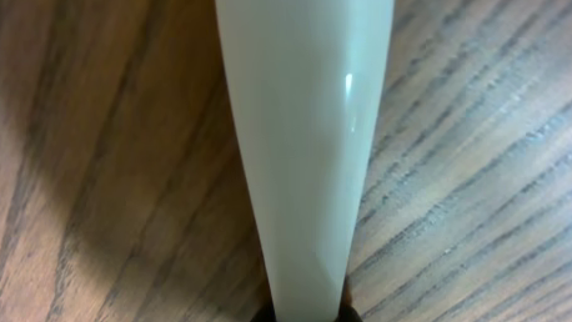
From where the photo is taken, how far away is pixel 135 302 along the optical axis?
0.300 ft

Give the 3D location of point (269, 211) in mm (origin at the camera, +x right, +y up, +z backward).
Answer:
(-3, -9, -73)

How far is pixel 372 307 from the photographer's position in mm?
92

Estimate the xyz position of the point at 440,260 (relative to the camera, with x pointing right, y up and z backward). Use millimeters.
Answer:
(33, -21, -84)

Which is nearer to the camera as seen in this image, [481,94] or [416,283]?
[481,94]

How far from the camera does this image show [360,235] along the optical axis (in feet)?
0.262

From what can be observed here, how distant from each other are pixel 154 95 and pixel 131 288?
0.048 m

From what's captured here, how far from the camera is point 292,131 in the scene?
0.064 metres

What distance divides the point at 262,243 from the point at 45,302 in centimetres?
5.4

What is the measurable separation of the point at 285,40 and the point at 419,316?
73 millimetres

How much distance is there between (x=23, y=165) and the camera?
0.071 meters

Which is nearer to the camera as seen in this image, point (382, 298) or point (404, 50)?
point (404, 50)

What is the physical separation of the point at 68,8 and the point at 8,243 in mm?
51

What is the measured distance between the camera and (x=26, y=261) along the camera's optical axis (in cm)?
8.4

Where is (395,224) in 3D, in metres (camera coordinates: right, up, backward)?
(0.022, -0.012, -0.078)

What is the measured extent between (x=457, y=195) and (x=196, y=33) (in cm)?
5.4

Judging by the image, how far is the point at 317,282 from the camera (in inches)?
3.16

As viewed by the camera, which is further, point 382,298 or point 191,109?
point 382,298

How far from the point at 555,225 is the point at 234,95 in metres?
0.068

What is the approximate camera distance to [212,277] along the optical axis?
0.087 metres

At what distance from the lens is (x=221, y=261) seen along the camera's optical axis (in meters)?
0.084
